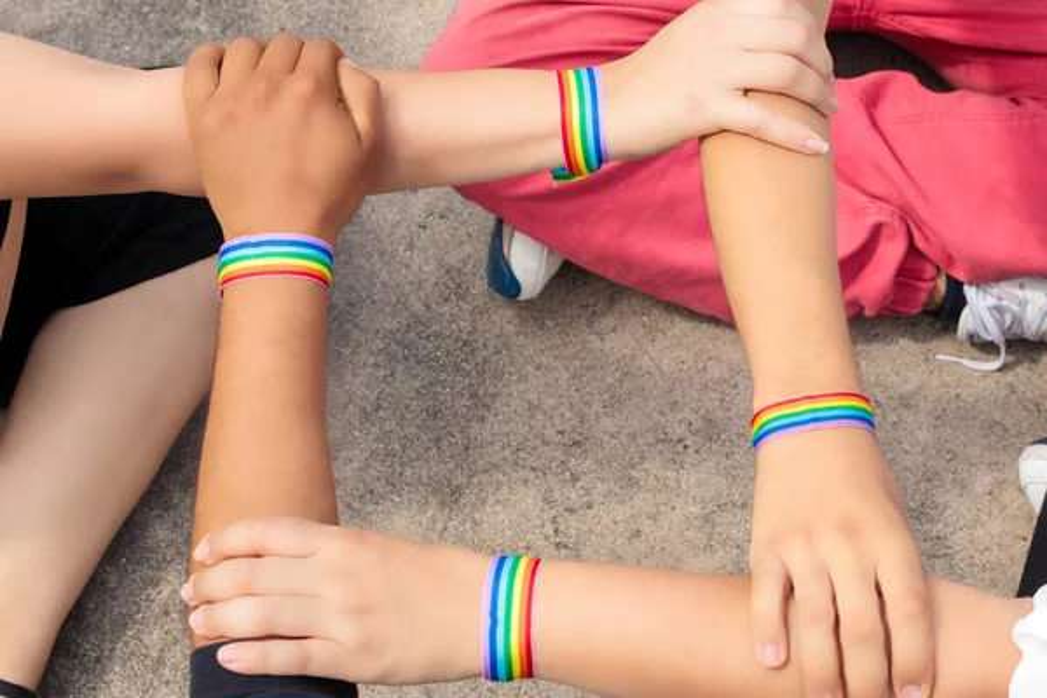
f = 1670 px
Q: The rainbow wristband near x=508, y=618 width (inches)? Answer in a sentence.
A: The rainbow wristband near x=508, y=618 is roughly 0.9 inches across.
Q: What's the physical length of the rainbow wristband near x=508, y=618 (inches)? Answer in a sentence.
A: The maximum extent of the rainbow wristband near x=508, y=618 is roughly 2.3 inches.
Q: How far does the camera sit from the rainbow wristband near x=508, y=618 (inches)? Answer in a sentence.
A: The rainbow wristband near x=508, y=618 lies at roughly 31.1 inches from the camera.
